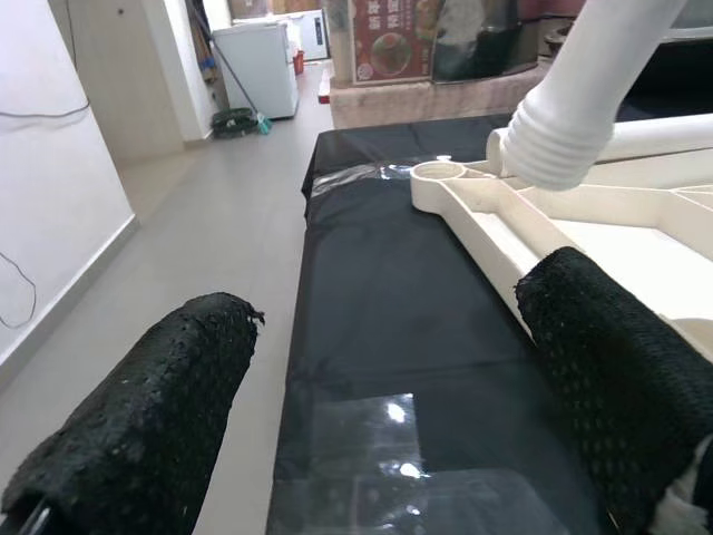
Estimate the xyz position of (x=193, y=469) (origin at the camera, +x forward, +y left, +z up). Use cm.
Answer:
(6.8, 2.5, -3.1)

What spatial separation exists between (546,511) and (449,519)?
0.04 meters

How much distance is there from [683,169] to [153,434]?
49.4cm

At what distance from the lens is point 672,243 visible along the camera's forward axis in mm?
352

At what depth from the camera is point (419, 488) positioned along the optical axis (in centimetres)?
21.5

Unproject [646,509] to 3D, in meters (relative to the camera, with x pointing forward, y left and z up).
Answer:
(0.062, -0.040, -0.033)

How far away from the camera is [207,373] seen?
2.99 inches

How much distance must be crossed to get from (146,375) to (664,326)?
0.258ft

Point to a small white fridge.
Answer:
(257, 66)

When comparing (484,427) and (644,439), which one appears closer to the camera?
(644,439)

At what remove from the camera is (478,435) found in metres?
0.24

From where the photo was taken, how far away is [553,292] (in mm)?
89

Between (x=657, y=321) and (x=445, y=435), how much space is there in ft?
0.61

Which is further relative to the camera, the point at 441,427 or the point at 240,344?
the point at 441,427

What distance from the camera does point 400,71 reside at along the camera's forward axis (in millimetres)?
985

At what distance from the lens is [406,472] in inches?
8.80

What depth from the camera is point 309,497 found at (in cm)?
21.8

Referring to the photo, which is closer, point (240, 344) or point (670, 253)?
point (240, 344)
